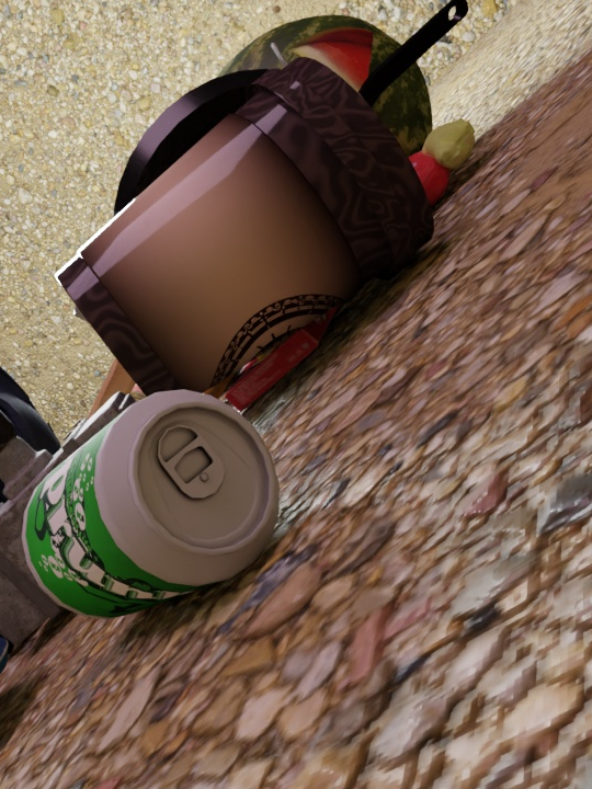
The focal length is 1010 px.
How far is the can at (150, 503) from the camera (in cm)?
48.9
